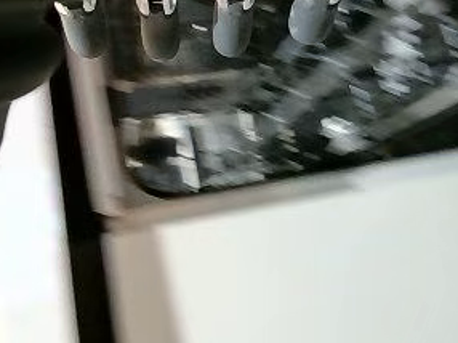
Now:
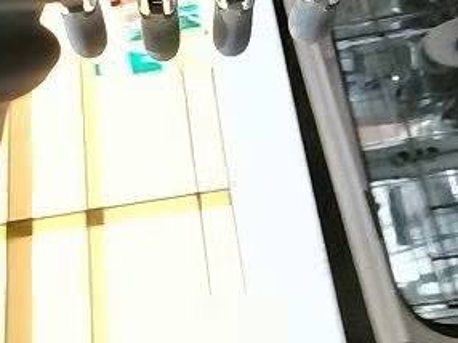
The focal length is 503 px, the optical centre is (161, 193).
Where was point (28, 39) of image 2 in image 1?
on the gripper
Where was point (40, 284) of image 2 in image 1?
out of view
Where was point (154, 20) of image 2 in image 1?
on the gripper
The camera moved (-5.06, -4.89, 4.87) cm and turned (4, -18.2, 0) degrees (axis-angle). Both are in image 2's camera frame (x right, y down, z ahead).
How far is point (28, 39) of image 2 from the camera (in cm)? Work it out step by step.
Same point in image 1: it moves with the camera, so can't triangulate
Depth ~ 6.1 cm
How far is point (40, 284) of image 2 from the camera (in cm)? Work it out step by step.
Same point in image 1: out of view, so can't triangulate
Depth ~ 100.3 cm
